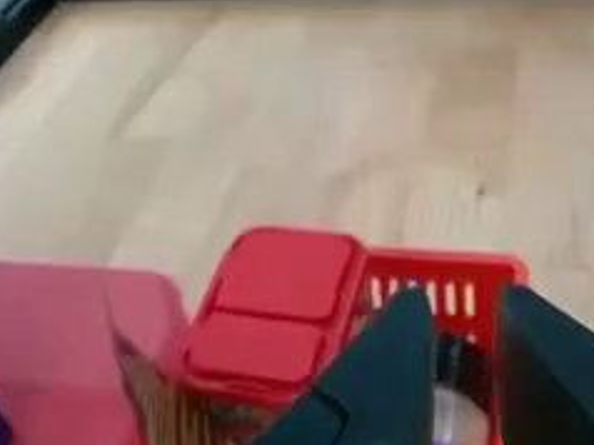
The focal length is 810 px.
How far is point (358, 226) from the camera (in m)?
0.390
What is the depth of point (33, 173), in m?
0.453
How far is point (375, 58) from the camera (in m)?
0.494
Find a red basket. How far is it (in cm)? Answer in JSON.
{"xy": [462, 281], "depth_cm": 29.2}
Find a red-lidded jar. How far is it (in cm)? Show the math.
Location: (268, 336)
Edge pixels: (225, 428), (316, 230)
Size in pixels = √((316 − 225)² + (428 − 230)²) = 218 px
Physical size ≈ 6.8 cm
Depth = focal length × physical size / size in pixels = 810 × 6.8 / 218 = 25.3 cm
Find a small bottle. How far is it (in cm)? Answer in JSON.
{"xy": [462, 428], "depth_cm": 25.6}
